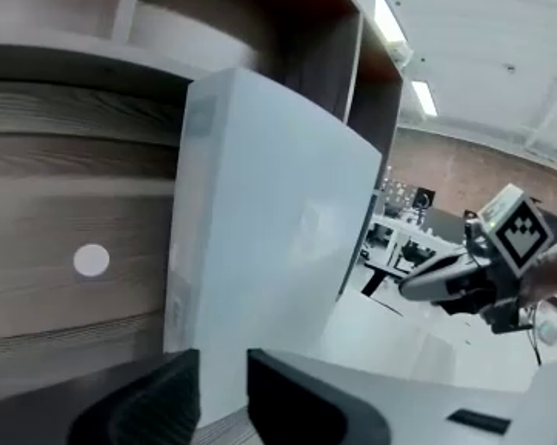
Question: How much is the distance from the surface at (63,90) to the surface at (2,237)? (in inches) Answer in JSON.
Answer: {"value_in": 7.3}

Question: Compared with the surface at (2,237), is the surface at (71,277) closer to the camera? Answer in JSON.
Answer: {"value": false}

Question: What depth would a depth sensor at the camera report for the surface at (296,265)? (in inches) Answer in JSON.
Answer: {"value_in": 8.2}

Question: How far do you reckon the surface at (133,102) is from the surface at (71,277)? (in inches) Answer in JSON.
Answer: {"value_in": 9.6}

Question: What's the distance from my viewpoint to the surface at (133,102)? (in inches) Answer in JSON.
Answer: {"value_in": 8.5}

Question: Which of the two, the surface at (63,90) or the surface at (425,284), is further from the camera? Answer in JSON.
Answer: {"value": "surface at (425,284)"}

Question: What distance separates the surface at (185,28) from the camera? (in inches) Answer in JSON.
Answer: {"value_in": 9.7}

